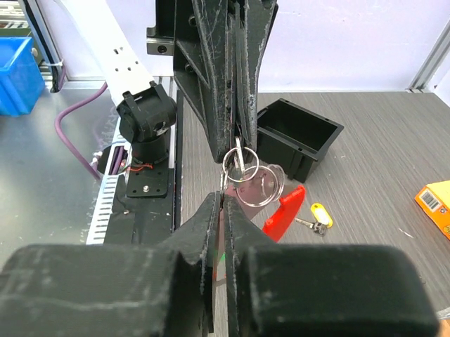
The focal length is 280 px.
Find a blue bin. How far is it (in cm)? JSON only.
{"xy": [22, 84], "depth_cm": 58.3}
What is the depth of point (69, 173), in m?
0.499
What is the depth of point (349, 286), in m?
0.032
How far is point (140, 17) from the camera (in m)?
0.631
